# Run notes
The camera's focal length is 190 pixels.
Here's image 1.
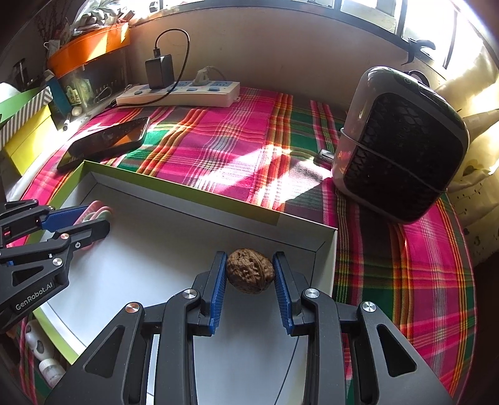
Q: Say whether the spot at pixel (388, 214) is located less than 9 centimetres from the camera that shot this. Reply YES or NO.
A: NO
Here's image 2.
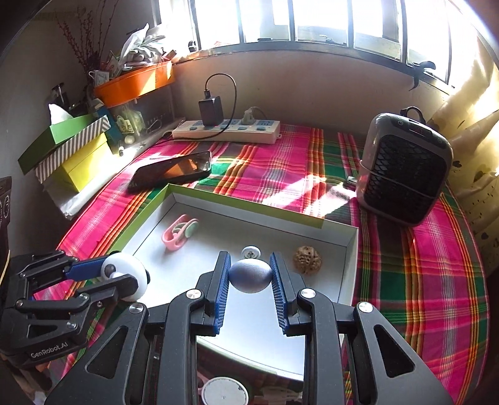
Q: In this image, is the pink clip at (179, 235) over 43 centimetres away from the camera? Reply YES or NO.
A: NO
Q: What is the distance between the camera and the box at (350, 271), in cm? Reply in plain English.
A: The box at (350, 271) sits about 14.9 centimetres away.
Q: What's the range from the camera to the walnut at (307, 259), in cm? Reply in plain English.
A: Close to 16.6 centimetres.
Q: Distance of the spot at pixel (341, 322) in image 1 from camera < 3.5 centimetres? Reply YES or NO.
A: NO
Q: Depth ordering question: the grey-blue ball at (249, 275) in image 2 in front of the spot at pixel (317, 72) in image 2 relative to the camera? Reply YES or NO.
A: YES
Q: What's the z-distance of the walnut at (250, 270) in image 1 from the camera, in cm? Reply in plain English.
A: About 9.9 centimetres.
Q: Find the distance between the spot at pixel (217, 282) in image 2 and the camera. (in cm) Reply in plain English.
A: I'd estimate 8.7 centimetres.
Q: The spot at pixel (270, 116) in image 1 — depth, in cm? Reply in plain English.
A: Maybe 26.7 centimetres.
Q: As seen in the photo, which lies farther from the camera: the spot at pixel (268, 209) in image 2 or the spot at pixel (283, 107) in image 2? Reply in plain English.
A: The spot at pixel (283, 107) in image 2.
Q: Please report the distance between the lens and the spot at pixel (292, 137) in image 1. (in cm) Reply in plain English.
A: I'd estimate 23.6 centimetres.
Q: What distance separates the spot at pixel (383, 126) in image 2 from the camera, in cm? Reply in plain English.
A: Somewhere near 15.5 centimetres.
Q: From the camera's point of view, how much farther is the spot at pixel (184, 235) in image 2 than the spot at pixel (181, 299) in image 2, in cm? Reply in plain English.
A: Depth difference is 14.1 centimetres.
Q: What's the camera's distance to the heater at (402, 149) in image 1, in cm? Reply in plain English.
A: Maybe 10.7 centimetres.
